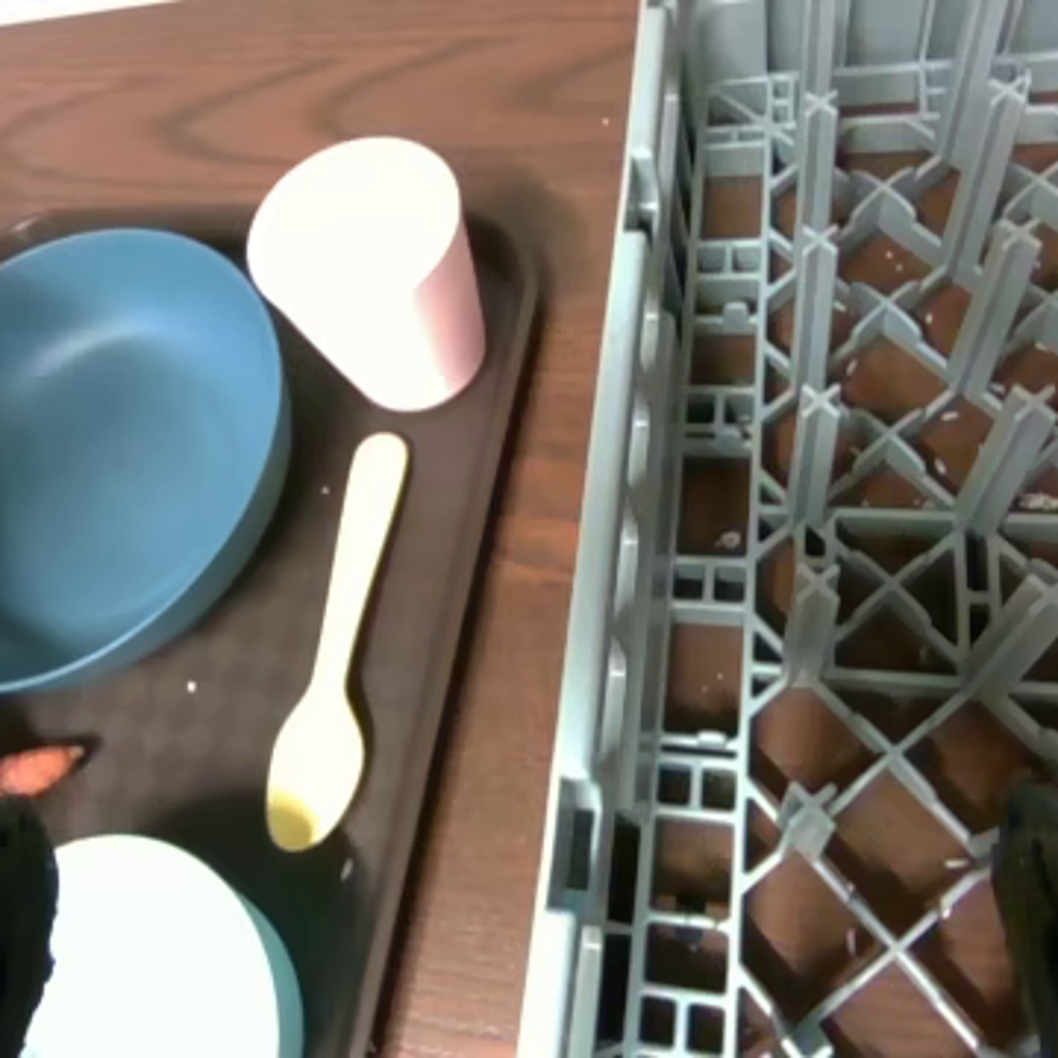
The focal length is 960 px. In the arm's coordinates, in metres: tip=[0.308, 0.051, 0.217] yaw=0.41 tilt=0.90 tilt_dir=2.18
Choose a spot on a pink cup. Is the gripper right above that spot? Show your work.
Pink cup: at (360, 263)
Spot straight below the gripper: (680, 950)
Offset right in the picture: about -0.088 m
Offset up in the picture: about 0.214 m
Picture right, in the arm's axes = (cos(yaw), sin(yaw)) = (cos(0.41), sin(0.41)) = (0.917, 0.399)
Picture up, in the arm's axes = (-sin(yaw), cos(yaw)) = (-0.399, 0.917)
Move = offset right * picture right + offset up * picture up = -0.088 * (0.917, 0.399) + 0.214 * (-0.399, 0.917) = (-0.166, 0.161) m
New position = tip + move = (0.308, 0.051) + (-0.166, 0.161) = (0.142, 0.212) m
Distance to move = sqrt((-0.166)^2 + 0.161^2) = 0.231 m
Lined up (within 0.02 m)? 0.231 >= 0.02, so no
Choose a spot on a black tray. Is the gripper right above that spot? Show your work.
Black tray: at (171, 783)
Spot straight below the gripper: (680, 950)
Offset right in the picture: about -0.180 m
Offset up in the picture: about 0.055 m
Picture right, in the arm's axes = (cos(yaw), sin(yaw)) = (cos(0.41), sin(0.41)) = (0.917, 0.399)
Picture up, in the arm's axes = (-sin(yaw), cos(yaw)) = (-0.399, 0.917)
Move = offset right * picture right + offset up * picture up = -0.180 * (0.917, 0.399) + 0.055 * (-0.399, 0.917) = (-0.187, -0.021) m
New position = tip + move = (0.308, 0.051) + (-0.187, -0.021) = (0.121, 0.030) m
Distance to move = sqrt((-0.187)^2 + (-0.021)^2) = 0.188 m
Lined up (within 0.02 m)? 0.188 >= 0.02, so no
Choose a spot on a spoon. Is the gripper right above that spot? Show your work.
Spoon: at (315, 774)
Spot straight below the gripper: (680, 950)
Offset right in the picture: about -0.121 m
Offset up in the picture: about 0.056 m
Picture right, in the arm's axes = (cos(yaw), sin(yaw)) = (cos(0.41), sin(0.41)) = (0.917, 0.399)
Picture up, in the arm's axes = (-sin(yaw), cos(yaw)) = (-0.399, 0.917)
Move = offset right * picture right + offset up * picture up = -0.121 * (0.917, 0.399) + 0.056 * (-0.399, 0.917) = (-0.133, 0.003) m
New position = tip + move = (0.308, 0.051) + (-0.133, 0.003) = (0.175, 0.054) m
Distance to move = sqrt((-0.133)^2 + 0.003^2) = 0.133 m
Lined up (within 0.02 m)? 0.133 >= 0.02, so no
